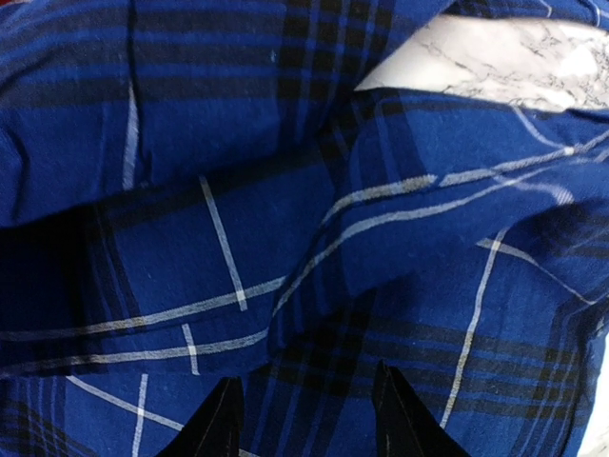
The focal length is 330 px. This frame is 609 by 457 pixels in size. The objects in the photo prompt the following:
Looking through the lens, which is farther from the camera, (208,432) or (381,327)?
(381,327)

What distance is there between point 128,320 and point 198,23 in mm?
107

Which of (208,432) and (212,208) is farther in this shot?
(212,208)

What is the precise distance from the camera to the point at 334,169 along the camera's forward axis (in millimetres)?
116

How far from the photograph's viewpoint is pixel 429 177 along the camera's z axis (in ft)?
0.335

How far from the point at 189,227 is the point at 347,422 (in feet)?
0.312

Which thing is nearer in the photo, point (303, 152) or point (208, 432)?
point (208, 432)

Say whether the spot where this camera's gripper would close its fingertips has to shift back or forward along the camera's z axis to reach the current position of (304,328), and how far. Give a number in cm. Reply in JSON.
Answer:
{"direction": "forward", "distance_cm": 1.8}

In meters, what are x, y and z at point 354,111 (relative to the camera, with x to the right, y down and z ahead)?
(0.021, -0.042, 0.115)

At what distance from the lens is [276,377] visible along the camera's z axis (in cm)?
11.4

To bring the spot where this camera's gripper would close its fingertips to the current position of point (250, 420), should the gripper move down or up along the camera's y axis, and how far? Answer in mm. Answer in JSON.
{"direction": "down", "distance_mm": 25}

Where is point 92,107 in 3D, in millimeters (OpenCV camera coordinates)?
(-48, -28, 63)

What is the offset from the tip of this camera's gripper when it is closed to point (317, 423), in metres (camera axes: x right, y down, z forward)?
(0.007, 0.024, 0.017)

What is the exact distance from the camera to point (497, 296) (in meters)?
0.110

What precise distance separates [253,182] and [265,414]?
89 millimetres

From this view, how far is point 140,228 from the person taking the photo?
0.117 m

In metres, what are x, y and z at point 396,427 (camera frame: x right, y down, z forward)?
(0.027, 0.055, 0.075)

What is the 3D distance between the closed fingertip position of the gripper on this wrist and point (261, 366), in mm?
25

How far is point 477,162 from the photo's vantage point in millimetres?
101

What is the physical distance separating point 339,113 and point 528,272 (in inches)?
3.90

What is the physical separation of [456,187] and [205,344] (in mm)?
105

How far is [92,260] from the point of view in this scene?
0.118m

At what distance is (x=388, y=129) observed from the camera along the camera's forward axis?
0.353ft

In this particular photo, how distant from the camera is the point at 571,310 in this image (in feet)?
0.342

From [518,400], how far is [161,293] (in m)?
0.155
